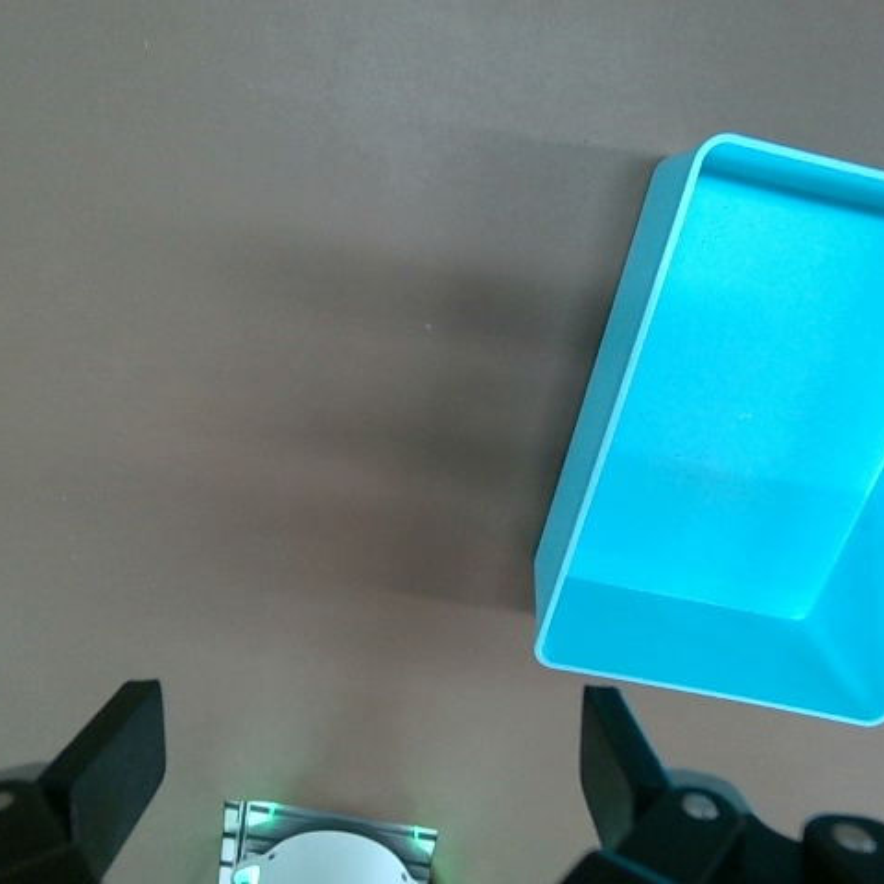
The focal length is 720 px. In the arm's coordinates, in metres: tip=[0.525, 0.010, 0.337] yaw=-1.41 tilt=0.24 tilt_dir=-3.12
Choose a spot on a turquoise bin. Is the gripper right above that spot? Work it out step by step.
Turquoise bin: at (779, 511)
Where the gripper would land: (422, 357)
Offset right in the image ≈ 0.259 m
Offset up in the image ≈ -0.116 m
Image right, in the arm's axes = (cos(yaw), sin(yaw)) = (cos(-1.41), sin(-1.41)) = (0.160, -0.987)
Image up, in the arm's axes = (-sin(yaw), cos(yaw)) = (0.987, 0.160)
Move = offset right * image right + offset up * image up = 0.259 * (0.160, -0.987) + (-0.116) * (0.987, 0.160) = (-0.073, -0.274) m
Target = tip + move = (0.525, 0.010) + (-0.073, -0.274) = (0.452, -0.264) m
Distance to move = sqrt((-0.073)^2 + (-0.274)^2) = 0.284 m
Lined up (within 0.02 m)? 0.284 >= 0.02, so no
